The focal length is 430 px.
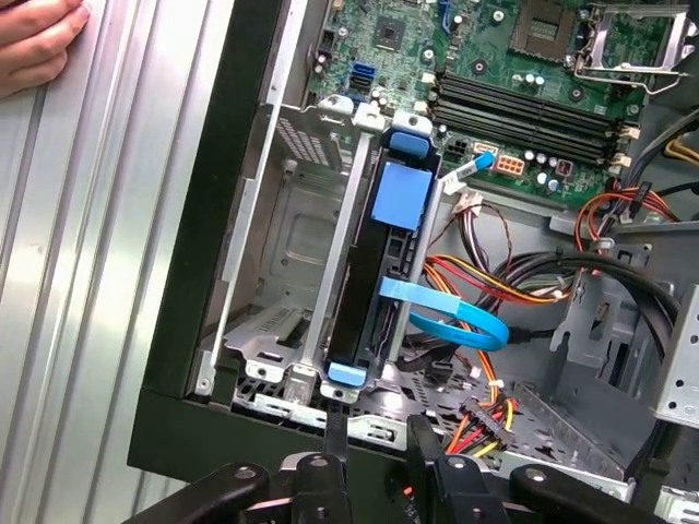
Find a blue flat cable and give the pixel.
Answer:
(448,311)

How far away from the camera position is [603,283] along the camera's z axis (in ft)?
0.928

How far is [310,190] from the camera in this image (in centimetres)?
34.0

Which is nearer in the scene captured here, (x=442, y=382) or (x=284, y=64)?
(x=284, y=64)

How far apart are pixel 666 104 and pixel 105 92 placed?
1.428 feet

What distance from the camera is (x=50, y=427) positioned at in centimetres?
36.2

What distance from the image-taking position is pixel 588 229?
0.308m

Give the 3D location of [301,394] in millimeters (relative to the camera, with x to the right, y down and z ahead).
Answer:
(-21, 57, 193)

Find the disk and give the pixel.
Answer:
(384, 274)

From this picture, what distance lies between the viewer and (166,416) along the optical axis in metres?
0.179

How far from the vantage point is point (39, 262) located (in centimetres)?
35.3

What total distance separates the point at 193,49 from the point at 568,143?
297mm

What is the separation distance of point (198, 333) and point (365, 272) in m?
0.075

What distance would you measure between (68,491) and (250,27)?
402 millimetres

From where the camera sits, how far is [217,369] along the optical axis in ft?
0.598

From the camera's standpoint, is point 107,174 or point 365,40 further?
point 107,174

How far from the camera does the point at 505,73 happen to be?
0.318 meters

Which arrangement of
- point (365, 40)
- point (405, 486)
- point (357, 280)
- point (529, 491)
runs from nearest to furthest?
point (529, 491)
point (405, 486)
point (357, 280)
point (365, 40)

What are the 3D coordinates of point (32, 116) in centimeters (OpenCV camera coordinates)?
(-25.8, -12.3, 34.7)
